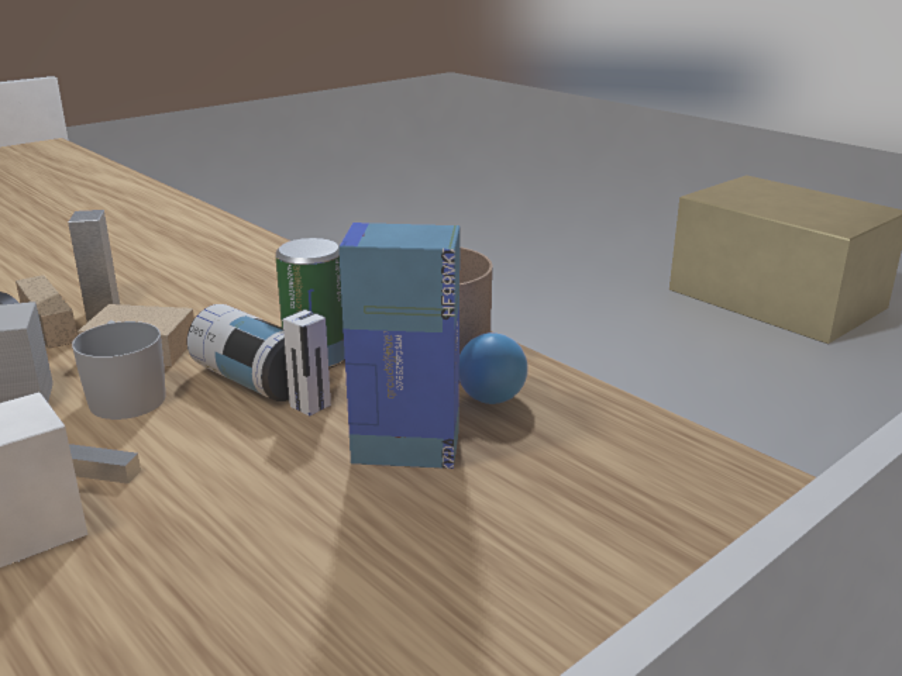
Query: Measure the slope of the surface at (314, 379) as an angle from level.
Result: about 90°
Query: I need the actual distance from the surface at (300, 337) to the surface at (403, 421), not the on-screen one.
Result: about 0.132 metres
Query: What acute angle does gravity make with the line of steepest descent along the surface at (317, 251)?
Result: about 88°
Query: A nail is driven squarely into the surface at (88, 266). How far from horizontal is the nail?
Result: about 0°
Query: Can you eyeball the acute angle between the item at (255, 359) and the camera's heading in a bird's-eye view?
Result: about 50°
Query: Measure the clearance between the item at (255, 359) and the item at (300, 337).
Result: about 0.007 metres
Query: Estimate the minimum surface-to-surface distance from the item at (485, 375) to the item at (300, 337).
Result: about 0.120 metres
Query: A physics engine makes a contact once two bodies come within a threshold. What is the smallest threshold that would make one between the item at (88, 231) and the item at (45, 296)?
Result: about 0.020 metres
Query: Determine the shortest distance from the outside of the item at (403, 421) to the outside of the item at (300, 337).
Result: about 0.053 metres
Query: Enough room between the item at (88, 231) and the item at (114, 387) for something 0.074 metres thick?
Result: yes
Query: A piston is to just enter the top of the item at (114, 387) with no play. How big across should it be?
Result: about 0.075 metres
